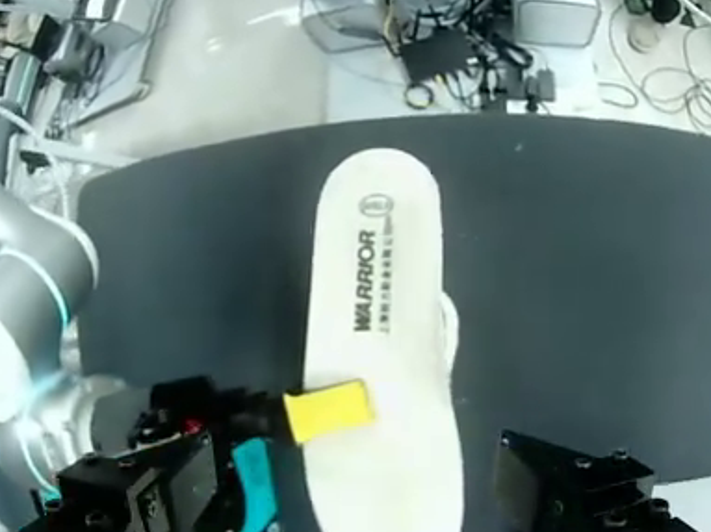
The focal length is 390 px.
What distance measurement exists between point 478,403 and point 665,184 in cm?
28.8

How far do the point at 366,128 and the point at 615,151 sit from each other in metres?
0.251

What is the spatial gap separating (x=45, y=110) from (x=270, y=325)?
2.729m

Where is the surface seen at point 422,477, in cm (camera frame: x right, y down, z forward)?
(3.4, 10.5, 17.4)

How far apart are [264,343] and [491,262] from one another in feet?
0.838

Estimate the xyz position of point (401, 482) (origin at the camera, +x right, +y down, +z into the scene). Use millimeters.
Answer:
(24, 109, 176)

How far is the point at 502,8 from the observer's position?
2.879ft

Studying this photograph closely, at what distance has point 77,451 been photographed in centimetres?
20.1

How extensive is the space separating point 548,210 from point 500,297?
94 millimetres

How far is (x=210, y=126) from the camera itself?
4.486 ft

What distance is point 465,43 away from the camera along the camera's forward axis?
94.6 centimetres

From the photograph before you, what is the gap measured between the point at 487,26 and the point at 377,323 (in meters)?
1.091

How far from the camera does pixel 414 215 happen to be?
0.195 metres

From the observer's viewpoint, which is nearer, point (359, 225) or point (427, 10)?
point (359, 225)

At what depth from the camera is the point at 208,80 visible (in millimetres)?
1385

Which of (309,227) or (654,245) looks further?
(309,227)

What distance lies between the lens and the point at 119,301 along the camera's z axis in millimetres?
516

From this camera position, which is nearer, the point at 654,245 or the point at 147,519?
the point at 147,519

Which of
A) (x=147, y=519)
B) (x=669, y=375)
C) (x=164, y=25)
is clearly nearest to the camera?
(x=147, y=519)

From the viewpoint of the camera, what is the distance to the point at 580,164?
1.043ft

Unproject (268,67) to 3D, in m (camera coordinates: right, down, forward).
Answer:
(-0.315, -0.737, 1.291)

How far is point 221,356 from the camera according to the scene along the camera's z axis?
0.446m

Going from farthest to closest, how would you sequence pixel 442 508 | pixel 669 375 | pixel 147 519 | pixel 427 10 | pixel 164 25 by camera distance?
pixel 164 25
pixel 427 10
pixel 669 375
pixel 442 508
pixel 147 519
